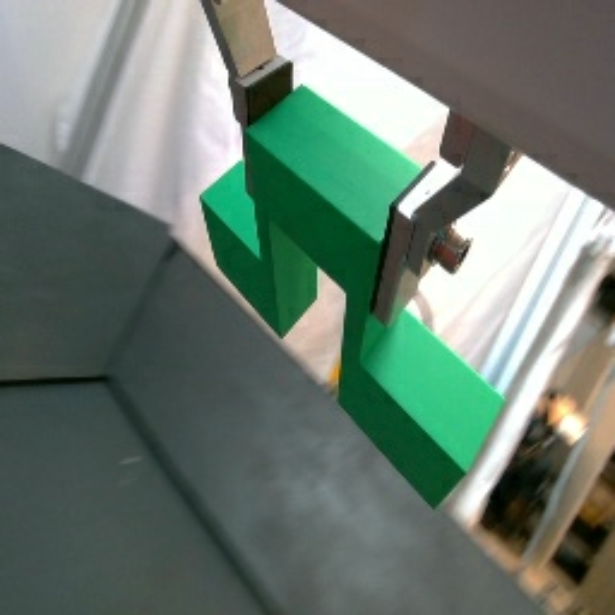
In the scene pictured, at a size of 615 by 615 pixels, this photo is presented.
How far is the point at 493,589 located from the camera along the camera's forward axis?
1.351 ft

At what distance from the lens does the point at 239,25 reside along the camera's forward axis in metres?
0.12

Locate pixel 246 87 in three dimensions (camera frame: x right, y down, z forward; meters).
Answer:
(-0.018, -0.055, 0.123)

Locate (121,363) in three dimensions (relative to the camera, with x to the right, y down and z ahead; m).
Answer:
(-0.255, 0.058, 0.534)

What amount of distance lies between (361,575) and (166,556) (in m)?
0.21

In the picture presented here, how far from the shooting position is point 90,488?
0.38 metres

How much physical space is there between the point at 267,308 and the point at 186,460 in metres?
0.34

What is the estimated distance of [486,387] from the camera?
0.466ft

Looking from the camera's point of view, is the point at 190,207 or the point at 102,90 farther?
the point at 102,90

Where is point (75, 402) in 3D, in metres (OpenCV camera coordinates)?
(-0.274, 0.085, 0.456)

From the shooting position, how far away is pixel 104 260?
1.745ft

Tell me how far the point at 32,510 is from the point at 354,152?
363mm

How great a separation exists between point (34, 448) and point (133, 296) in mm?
233

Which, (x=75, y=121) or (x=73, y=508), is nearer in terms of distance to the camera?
(x=73, y=508)

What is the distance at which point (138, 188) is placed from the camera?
0.82 metres

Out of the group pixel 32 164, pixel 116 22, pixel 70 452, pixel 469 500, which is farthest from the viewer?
pixel 116 22

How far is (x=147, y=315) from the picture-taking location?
0.58 metres

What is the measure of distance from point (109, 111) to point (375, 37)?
986mm

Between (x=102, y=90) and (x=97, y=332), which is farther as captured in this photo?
(x=102, y=90)

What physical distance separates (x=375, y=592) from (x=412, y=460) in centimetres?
31.5

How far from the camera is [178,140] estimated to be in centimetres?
78.0

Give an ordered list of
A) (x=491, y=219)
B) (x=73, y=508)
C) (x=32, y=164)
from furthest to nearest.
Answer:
(x=491, y=219)
(x=32, y=164)
(x=73, y=508)

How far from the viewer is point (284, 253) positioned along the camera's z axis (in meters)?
0.17
